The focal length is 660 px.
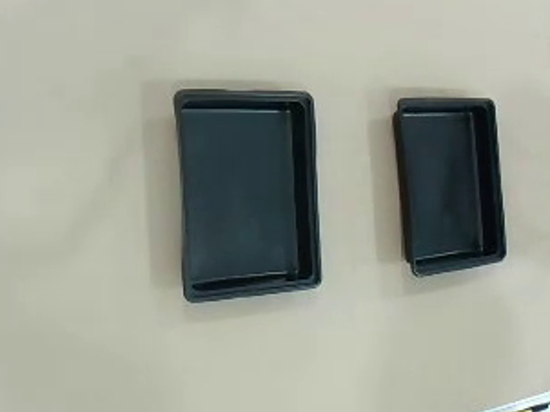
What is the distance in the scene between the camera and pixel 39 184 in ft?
1.813

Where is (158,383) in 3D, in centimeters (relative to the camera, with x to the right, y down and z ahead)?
(-11.1, 16.7, 59.7)

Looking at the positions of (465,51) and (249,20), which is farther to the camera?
(465,51)

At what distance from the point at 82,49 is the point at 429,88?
37.9 cm

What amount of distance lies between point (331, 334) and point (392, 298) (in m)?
0.084

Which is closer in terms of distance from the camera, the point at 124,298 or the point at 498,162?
the point at 124,298

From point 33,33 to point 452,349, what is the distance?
56.7cm

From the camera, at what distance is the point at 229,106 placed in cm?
61.3

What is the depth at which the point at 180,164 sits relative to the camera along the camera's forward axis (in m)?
0.593

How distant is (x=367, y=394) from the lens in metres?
0.690

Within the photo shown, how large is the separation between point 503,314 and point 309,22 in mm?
422

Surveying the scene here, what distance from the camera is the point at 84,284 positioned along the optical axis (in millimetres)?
569

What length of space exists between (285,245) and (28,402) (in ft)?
0.952

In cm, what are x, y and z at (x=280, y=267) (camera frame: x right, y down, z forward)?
(0.5, 6.1, 64.5)

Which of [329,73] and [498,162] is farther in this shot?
[498,162]

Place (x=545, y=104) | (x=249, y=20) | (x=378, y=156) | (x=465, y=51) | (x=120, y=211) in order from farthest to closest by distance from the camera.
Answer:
1. (x=545, y=104)
2. (x=465, y=51)
3. (x=378, y=156)
4. (x=249, y=20)
5. (x=120, y=211)

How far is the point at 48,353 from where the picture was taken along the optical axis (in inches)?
21.86

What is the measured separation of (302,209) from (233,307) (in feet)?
0.383

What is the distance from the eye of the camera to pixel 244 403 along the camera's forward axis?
0.632m

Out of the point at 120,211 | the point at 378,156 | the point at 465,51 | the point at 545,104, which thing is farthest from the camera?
the point at 545,104

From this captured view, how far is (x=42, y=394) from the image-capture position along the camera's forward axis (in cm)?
55.2

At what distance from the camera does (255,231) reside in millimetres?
635

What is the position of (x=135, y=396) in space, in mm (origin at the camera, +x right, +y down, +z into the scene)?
(-133, 177, 587)
